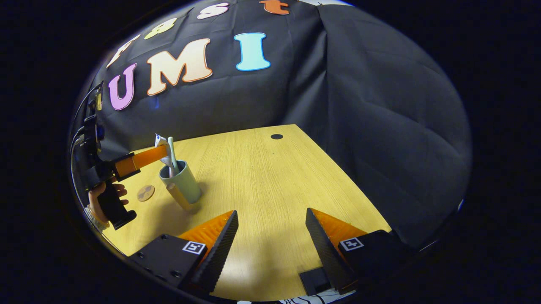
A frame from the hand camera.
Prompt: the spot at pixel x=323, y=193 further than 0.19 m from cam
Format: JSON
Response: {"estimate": true}

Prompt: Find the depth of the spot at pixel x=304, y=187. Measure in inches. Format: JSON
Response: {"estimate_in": 12.8}

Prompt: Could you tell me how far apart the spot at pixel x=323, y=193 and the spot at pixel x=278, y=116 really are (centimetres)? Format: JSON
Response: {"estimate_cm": 53.9}

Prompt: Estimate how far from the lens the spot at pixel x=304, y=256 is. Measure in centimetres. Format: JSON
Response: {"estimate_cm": 16.9}

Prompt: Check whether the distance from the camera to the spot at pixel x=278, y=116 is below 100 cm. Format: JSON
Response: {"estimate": true}

